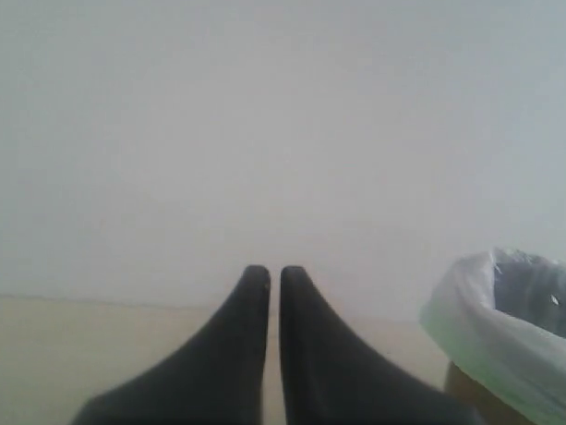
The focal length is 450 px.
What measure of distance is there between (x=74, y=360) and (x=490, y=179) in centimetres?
63.9

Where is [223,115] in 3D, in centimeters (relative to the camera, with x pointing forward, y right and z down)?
(60.4, -7.9, -12.9)

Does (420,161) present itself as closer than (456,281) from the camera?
No

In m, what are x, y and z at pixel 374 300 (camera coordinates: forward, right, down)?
(0.779, 0.155, 0.149)

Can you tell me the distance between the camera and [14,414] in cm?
48.0

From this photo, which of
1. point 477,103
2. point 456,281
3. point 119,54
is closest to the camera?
point 456,281

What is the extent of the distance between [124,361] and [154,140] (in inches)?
11.18

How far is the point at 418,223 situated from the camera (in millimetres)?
728

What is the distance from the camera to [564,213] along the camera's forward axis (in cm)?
75.9

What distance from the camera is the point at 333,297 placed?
0.761 metres

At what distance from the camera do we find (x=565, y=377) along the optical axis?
333mm

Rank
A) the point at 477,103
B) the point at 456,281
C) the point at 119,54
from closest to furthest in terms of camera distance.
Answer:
the point at 456,281
the point at 119,54
the point at 477,103

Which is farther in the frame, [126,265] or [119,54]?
[126,265]

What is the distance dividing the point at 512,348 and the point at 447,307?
70 millimetres

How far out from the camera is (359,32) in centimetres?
58.3

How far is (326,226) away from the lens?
70.3cm

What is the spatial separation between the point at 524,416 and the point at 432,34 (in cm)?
45.8

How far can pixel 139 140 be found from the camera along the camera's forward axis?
1.970 ft

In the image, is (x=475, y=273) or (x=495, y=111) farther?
(x=495, y=111)

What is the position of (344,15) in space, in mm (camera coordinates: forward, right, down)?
(571, 79, -251)

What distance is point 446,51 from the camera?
612mm

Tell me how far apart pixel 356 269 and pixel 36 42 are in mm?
548
